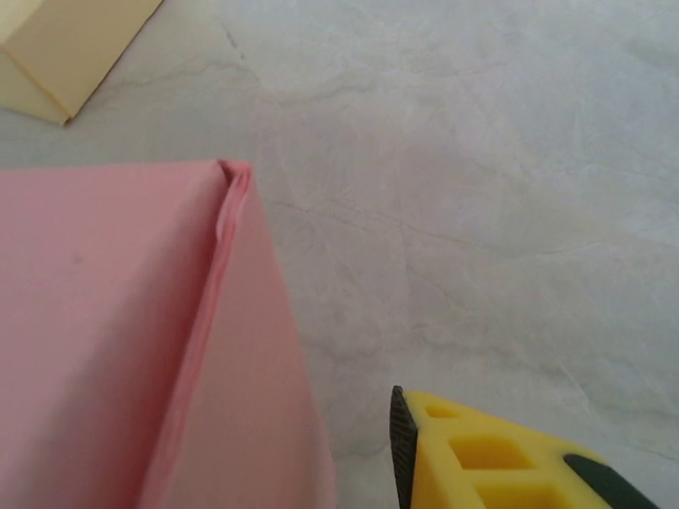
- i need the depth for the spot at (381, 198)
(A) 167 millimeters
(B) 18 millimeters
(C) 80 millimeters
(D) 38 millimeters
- A
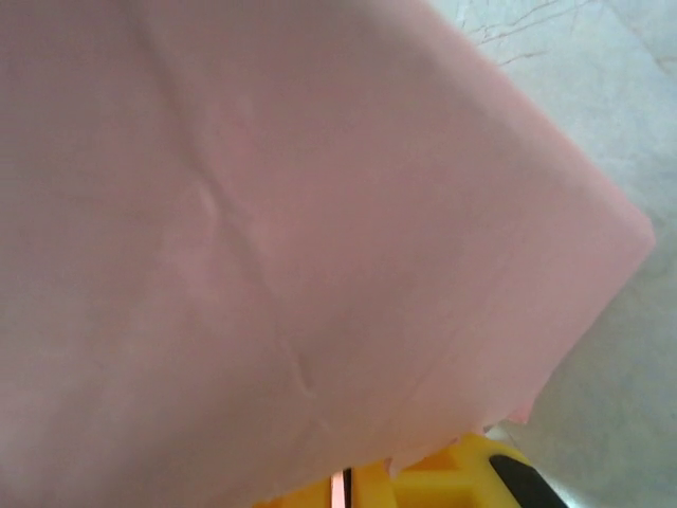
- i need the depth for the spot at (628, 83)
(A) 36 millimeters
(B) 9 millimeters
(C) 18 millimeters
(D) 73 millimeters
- D
